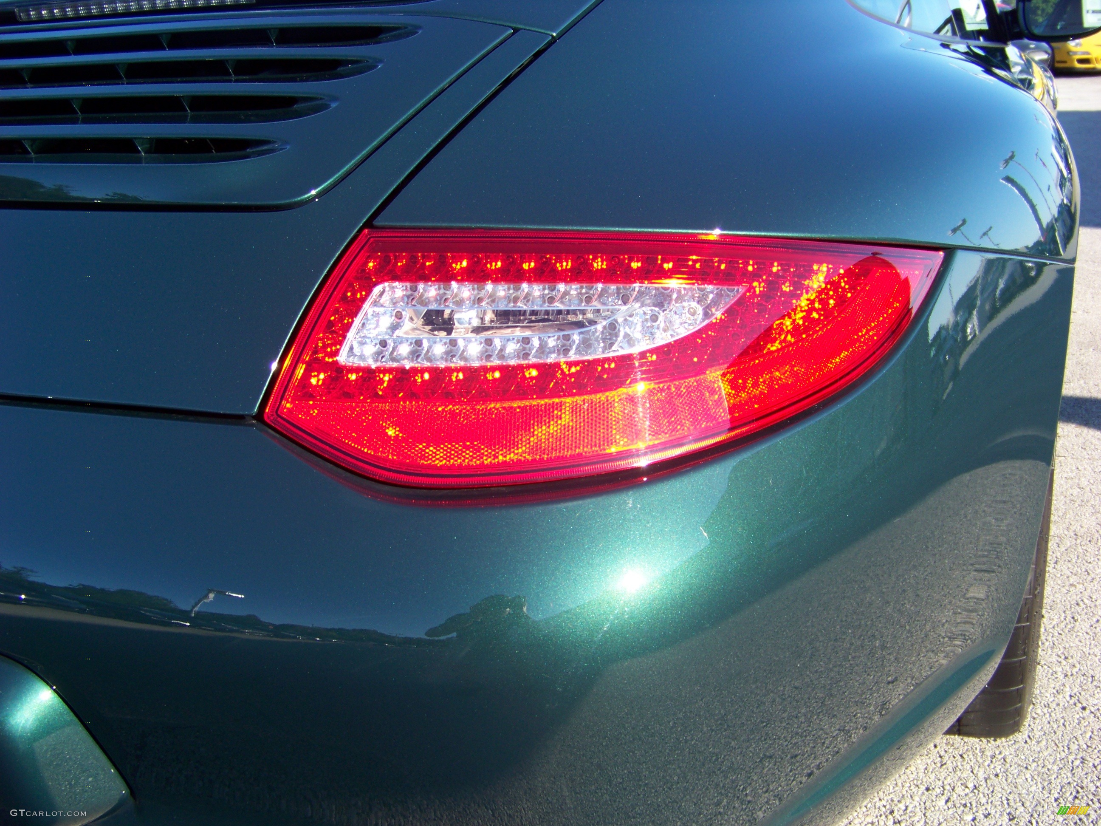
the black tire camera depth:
1.242 m
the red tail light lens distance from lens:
0.845 m
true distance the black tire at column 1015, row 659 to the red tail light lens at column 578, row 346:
0.677 m
